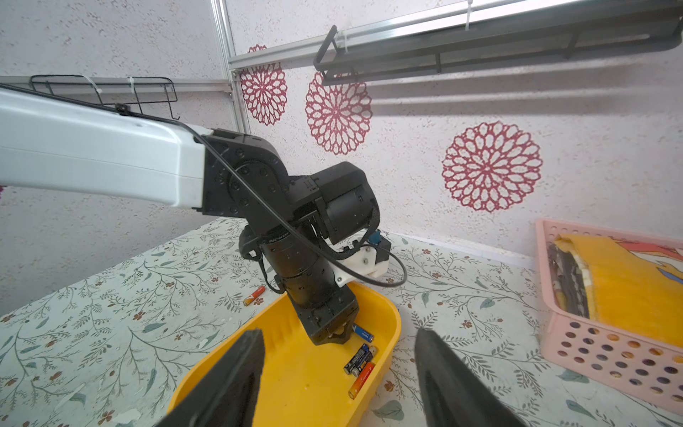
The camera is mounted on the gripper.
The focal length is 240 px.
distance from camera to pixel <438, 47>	0.346 m
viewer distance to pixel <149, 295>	0.467 m
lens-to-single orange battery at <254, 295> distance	0.441 m
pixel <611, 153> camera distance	0.382 m
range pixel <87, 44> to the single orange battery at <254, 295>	0.637 m
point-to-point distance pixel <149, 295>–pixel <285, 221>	0.443 m
